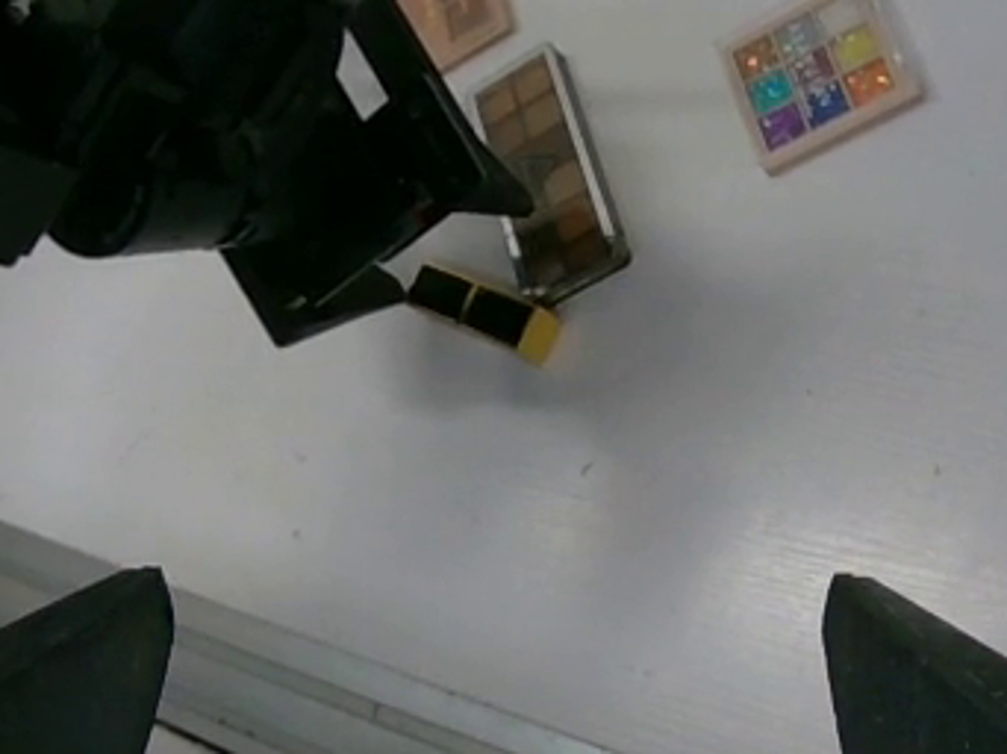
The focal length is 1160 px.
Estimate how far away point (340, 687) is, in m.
0.540
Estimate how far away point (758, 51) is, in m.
0.506
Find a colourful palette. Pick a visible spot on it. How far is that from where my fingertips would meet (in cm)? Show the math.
Where the fingertips would meet: pixel (489, 600), depth ≈ 14.9 cm
Colourful palette: pixel (820, 69), depth ≈ 48.9 cm
Ahead = object depth − fingertip depth = 48.9 − 14.9 = 34.0 cm
Right of the fingertips ≈ 12.7 cm
Down from the fingertips ≈ -18.1 cm
Total distance = √(ahead² + right² + down²) = √(34.0² + 12.7² + (-18.1)²) = 40.6 cm
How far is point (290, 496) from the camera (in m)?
0.583
